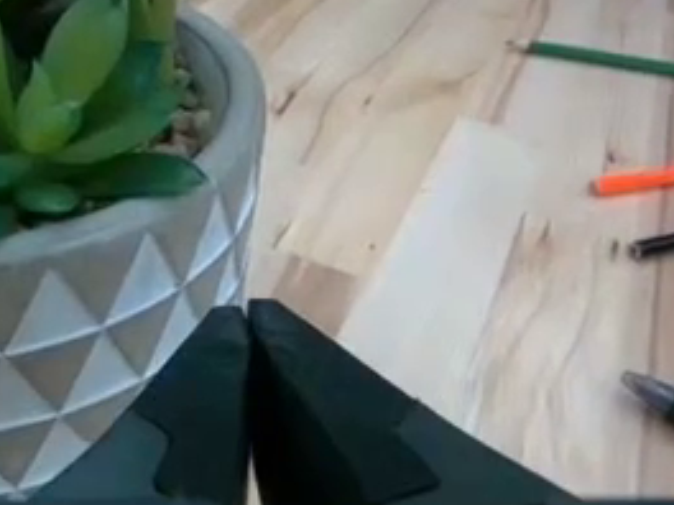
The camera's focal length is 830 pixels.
200 mm: is the point at 491,218 farther than that from the camera?
=> Yes
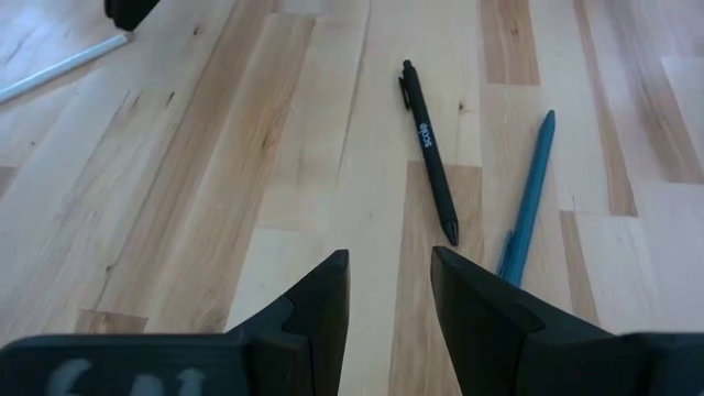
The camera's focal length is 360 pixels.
100 mm: is the point at 351,251 farther than that from the camera?
=> Yes
